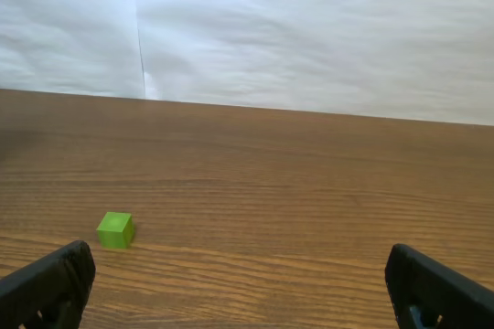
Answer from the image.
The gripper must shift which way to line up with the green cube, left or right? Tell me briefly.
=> It's left for the green cube.
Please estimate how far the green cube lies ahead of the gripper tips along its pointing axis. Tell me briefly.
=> I'd say 6.3 inches.
